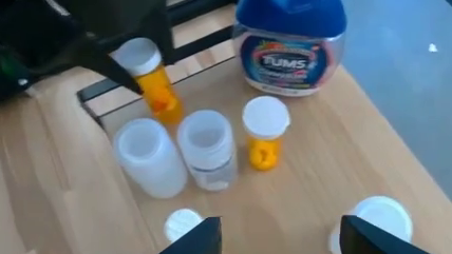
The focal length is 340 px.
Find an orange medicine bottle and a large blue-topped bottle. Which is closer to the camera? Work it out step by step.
Orange medicine bottle: at (137, 56), depth ≈ 22.7 cm
Large blue-topped bottle: at (290, 27), depth ≈ 20.6 cm
Compare the depths: 20.6 < 22.7
Closer: large blue-topped bottle
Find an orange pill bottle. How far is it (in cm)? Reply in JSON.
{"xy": [264, 112], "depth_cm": 20.0}
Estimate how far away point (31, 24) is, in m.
0.142
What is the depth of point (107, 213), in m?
0.395
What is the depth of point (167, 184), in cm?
23.0
